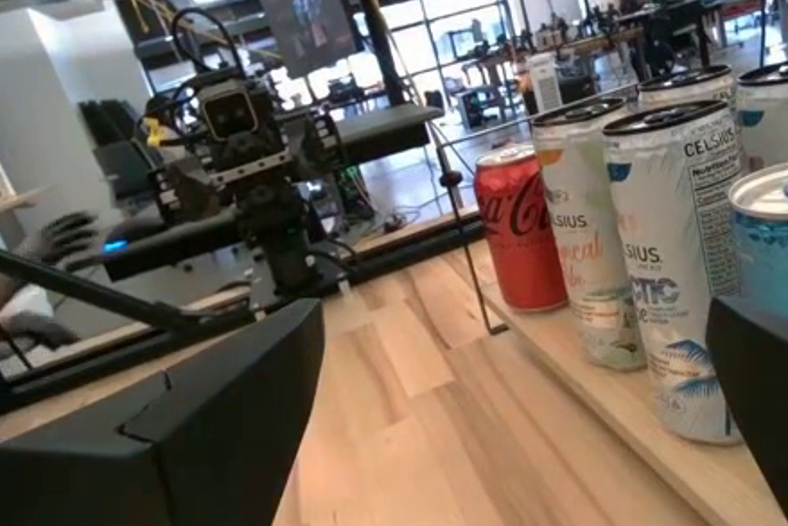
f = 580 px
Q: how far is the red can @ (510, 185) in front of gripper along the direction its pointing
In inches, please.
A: 11.9 in ahead.
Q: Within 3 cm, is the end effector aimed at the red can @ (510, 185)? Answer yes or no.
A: No.
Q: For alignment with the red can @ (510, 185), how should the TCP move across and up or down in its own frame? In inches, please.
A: Move 0.8 in right and 2.7 in down.
